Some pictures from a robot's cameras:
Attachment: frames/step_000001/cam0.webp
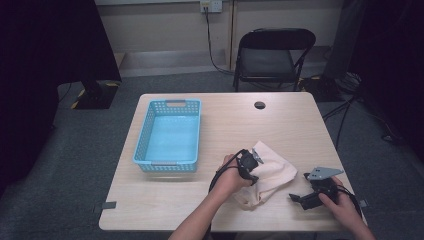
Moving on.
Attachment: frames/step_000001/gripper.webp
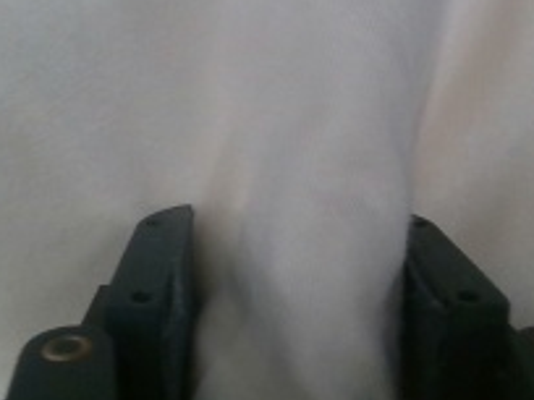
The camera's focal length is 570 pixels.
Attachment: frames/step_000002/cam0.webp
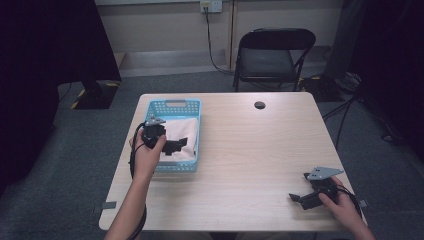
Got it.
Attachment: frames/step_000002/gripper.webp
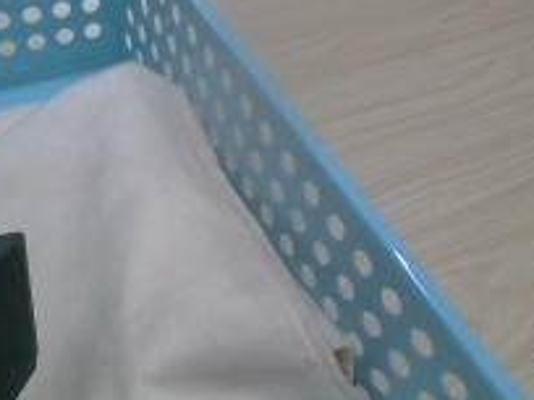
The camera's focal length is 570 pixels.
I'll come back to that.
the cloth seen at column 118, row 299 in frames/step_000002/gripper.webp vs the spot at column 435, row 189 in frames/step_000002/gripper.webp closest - the cloth seen at column 118, row 299 in frames/step_000002/gripper.webp
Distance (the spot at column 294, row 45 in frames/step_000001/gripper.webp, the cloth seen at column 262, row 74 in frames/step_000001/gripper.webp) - 0.9 centimetres
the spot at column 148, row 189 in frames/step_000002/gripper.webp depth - 23.0 centimetres
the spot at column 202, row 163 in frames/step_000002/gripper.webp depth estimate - 24.0 centimetres
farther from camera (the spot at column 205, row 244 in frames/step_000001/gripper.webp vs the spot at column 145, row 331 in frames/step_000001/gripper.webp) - the spot at column 205, row 244 in frames/step_000001/gripper.webp
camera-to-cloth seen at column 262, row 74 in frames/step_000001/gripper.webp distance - 11.1 centimetres
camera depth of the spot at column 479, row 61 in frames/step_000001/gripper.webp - 11.6 centimetres
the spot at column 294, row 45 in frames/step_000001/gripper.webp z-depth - 11.3 centimetres
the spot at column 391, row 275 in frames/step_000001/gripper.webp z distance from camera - 8.9 centimetres
